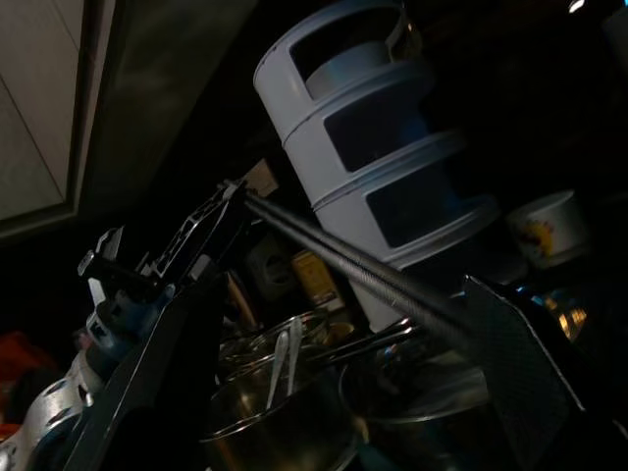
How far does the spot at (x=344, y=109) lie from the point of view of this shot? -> 479mm
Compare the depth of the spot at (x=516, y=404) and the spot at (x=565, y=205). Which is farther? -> the spot at (x=565, y=205)
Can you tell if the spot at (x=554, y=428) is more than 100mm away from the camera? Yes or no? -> no
